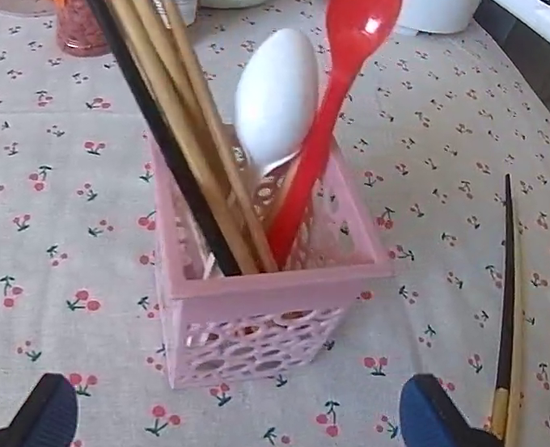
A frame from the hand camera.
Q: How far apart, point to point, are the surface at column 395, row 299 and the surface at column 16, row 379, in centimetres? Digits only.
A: 21.1
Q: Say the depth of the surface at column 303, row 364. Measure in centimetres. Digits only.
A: 23.4
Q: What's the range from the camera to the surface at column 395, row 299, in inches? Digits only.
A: 11.2
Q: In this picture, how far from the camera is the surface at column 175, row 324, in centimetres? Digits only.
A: 17.1
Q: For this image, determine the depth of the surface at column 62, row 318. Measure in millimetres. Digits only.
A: 230
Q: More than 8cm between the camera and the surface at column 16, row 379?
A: Yes
